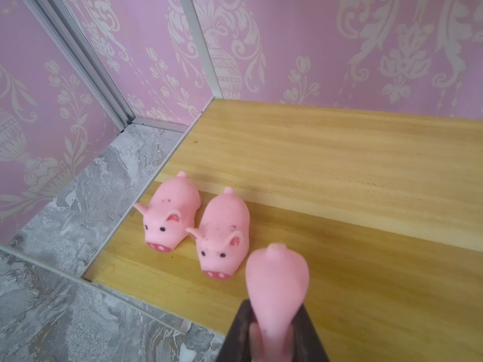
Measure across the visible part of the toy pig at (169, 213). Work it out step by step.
Real span: about 3.5 cm
Edge pixels: (154, 192), (186, 236)
Span in pixels = sqrt((186 - 154)^2 + (236 - 192)^2) = 54 px
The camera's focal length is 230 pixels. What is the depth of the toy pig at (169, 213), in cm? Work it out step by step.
Depth = focal length * real span / span in pixels = 230 * 3.5 / 54 = 14.9 cm
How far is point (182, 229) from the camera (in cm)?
14.7
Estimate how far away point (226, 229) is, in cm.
13.0
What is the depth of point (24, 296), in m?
0.321
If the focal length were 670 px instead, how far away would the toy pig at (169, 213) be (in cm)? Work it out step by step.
Depth = focal length * real span / span in pixels = 670 * 3.5 / 54 = 43.4 cm
